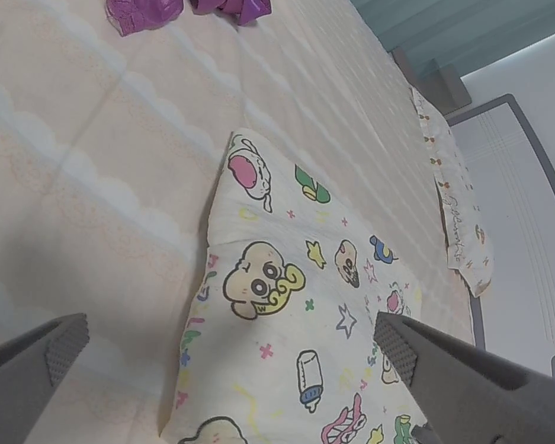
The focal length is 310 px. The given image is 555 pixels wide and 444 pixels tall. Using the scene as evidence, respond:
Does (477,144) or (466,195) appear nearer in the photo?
(466,195)

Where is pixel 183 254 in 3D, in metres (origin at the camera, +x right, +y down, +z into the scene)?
(-0.055, 0.020, 0.177)

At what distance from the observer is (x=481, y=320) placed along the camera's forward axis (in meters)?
1.023

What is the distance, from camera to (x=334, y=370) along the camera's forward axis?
18.2 cm

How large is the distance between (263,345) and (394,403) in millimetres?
168

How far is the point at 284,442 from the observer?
5.52 inches

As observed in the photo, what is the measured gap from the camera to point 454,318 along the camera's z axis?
0.736 metres

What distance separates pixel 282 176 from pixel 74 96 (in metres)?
0.157

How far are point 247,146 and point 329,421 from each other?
0.623 feet

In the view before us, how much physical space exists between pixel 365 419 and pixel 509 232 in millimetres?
1220

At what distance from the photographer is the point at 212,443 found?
0.115 metres

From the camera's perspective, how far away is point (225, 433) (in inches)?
4.69

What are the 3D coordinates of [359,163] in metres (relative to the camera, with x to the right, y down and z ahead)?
(0.122, -0.082, 0.446)

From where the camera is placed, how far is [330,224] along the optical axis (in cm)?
26.2

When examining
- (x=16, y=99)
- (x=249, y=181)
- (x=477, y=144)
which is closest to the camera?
(x=16, y=99)

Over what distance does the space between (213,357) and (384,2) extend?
5.437ft

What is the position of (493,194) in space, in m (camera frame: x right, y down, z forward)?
(0.919, -0.085, 1.182)

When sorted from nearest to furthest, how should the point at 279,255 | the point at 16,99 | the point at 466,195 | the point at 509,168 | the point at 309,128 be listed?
the point at 16,99 → the point at 279,255 → the point at 309,128 → the point at 466,195 → the point at 509,168

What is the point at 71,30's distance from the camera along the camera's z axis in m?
0.138

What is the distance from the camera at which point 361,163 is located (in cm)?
45.0

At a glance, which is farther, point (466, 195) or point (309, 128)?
point (466, 195)

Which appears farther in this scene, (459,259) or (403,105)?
(403,105)

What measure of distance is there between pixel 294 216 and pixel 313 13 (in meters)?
0.502
